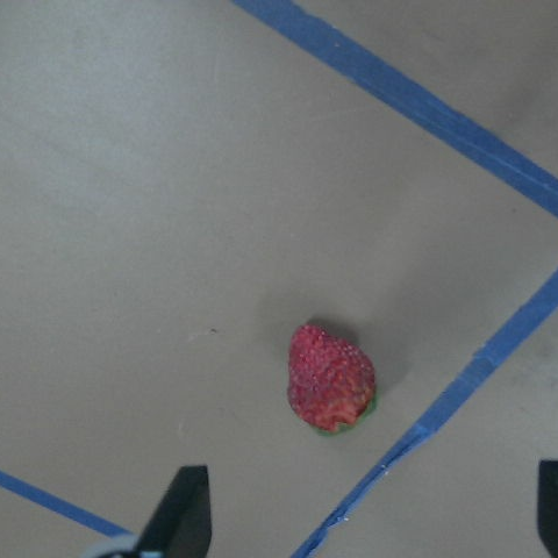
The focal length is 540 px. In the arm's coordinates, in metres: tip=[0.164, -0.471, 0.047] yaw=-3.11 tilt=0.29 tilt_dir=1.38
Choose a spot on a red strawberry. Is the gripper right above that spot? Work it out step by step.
Red strawberry: at (331, 374)
Going straight down, the gripper lands at: (370, 414)
Gap right in the picture ≈ -0.012 m
Gap up in the picture ≈ 0.016 m
Picture right, in the arm's axes = (cos(yaw), sin(yaw)) = (cos(-3.11), sin(-3.11)) = (-1.000, -0.032)
Picture up, in the arm's axes = (-sin(yaw), cos(yaw)) = (0.032, -1.000)
Move = gap right * picture right + gap up * picture up = -0.012 * (-1.000, -0.032) + 0.016 * (0.032, -1.000) = (0.013, -0.016) m
Goal = tip + move = (0.164, -0.471) + (0.013, -0.016) = (0.177, -0.487) m
Length of the move = sqrt(0.013^2 + (-0.016)^2) = 0.021 m
Lined up (within 0.02 m)? 0.021 >= 0.02, so no
